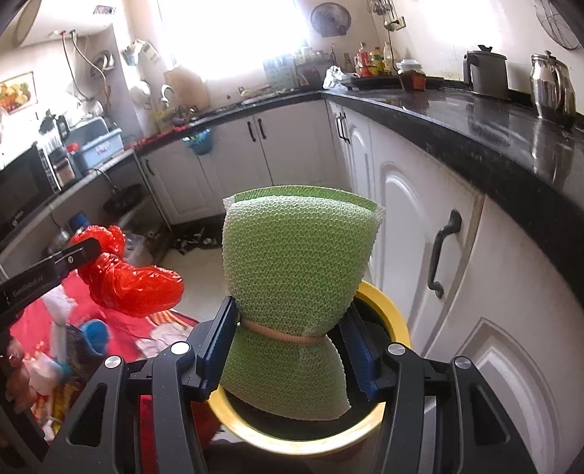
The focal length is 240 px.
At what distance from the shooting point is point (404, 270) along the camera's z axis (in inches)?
16.88

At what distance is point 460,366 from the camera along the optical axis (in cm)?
5.9

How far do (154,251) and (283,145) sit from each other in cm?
107.1

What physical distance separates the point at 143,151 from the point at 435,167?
65.11 inches

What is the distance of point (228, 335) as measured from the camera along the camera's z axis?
9.5cm

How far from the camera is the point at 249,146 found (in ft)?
4.325

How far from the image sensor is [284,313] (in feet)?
0.335

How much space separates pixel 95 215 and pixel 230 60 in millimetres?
1550

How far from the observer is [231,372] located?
0.109 meters

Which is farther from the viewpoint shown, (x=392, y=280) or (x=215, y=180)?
(x=215, y=180)

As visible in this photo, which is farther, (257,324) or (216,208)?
(216,208)

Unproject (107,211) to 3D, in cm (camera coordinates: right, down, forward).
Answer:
(-122.2, -18.3, 123.0)

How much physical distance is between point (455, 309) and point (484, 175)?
0.578 ft

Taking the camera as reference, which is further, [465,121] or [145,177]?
[145,177]

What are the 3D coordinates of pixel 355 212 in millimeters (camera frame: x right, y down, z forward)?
(29, -11, 105)

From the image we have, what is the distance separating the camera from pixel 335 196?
0.386 feet

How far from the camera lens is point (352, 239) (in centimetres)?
10.1

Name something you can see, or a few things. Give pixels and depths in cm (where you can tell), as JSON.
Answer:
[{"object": "green foam net sleeve", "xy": [296, 257]}, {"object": "yellow bin", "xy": [387, 311], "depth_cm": 28.7}]
